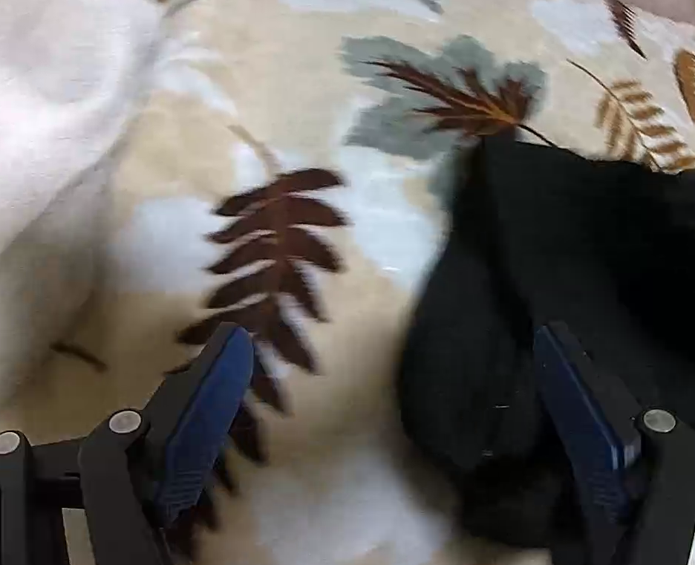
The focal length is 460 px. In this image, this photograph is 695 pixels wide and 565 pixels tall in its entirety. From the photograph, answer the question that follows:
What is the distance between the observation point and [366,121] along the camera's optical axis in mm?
206

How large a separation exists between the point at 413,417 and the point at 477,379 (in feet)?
0.09

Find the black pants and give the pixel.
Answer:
(601, 270)

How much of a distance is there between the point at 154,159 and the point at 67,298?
6.8cm

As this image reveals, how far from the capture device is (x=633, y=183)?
0.611ft

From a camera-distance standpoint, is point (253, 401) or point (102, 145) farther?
point (253, 401)

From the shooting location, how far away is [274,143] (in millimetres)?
206

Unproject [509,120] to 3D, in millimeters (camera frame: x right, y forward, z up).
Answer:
(97, 251, 96)

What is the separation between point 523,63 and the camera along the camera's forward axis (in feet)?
0.91

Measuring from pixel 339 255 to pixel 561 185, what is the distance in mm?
110

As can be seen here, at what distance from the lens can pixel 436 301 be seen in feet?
0.58

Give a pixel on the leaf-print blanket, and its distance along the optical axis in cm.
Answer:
[296, 77], 22.4 cm

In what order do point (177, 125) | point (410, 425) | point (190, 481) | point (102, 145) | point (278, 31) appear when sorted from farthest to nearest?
1. point (278, 31)
2. point (177, 125)
3. point (410, 425)
4. point (102, 145)
5. point (190, 481)

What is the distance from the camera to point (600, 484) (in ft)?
0.23

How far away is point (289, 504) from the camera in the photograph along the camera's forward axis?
0.15m

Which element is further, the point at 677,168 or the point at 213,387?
the point at 677,168

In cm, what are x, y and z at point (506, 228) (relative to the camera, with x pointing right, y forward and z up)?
(6.8, 18.7, 2.2)

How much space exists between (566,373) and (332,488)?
96 mm

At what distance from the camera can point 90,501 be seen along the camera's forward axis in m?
0.06
